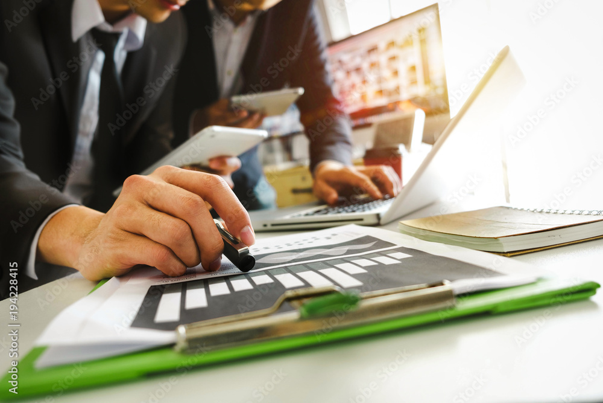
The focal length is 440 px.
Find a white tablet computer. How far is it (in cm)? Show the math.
Location: (210, 147)
Edge pixels: (113, 192), (265, 130)
Size in pixels = sqrt((265 - 113)^2 + (192 - 130)^2) = 164 px
Actual size: about 16.4 cm
Distance from the camera = focal length * actual size / size in pixels = 440 * 16.4 / 164 = 44.0 cm
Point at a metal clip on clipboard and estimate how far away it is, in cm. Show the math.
Location: (314, 313)
Edge pixels: (176, 338), (451, 292)
Size in pixels = sqrt((451 - 176)^2 + (338 - 292)^2) = 279 px
Actual size: about 10.3 cm
Distance from the camera = focal length * actual size / size in pixels = 440 * 10.3 / 279 = 16.2 cm
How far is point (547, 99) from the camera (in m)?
0.488
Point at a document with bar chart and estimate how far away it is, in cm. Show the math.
Location: (262, 287)
Edge pixels: (48, 327), (533, 269)
Size in pixels = sqrt((533 - 48)^2 + (327 - 269)^2) = 488 px
Actual size: about 23.2 cm
Distance from the camera = focal length * actual size / size in pixels = 440 * 23.2 / 488 = 20.9 cm
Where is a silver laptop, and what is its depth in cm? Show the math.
Location: (433, 167)
Edge pixels: (257, 230), (522, 85)
Size in pixels = sqrt((522 - 257)^2 + (230 - 85)^2) = 302 px
Actual size: about 25.8 cm
Distance from the camera = focal length * actual size / size in pixels = 440 * 25.8 / 302 = 37.6 cm
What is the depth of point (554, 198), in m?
0.499
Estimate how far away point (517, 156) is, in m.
0.558
